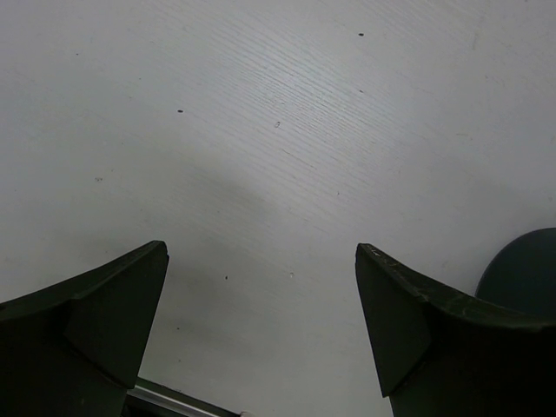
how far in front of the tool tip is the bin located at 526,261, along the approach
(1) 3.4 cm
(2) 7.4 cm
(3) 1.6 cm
2
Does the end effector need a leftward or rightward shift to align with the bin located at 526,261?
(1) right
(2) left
1
